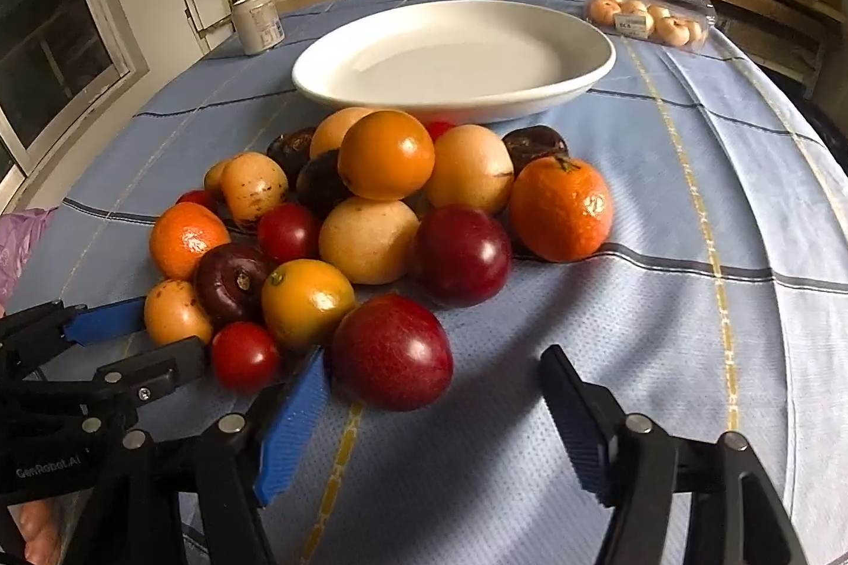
If the screen darkens row by row starting at the top, which of the mandarin seen at x=560, y=210 or the red plum seen at x=392, y=351 goes dark first? Answer in JSON. -> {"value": "the mandarin"}
Viewed from the camera, which direction does the red plum seen at x=392, y=351 move if it trades places with the mandarin seen at x=560, y=210: right or left? Answer in JSON. -> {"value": "right"}
To widen the gap between the mandarin seen at x=560, y=210 and the red plum seen at x=392, y=351 by moving only the red plum seen at x=392, y=351, should it be shoved right or left in the image? Answer in JSON. -> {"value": "left"}
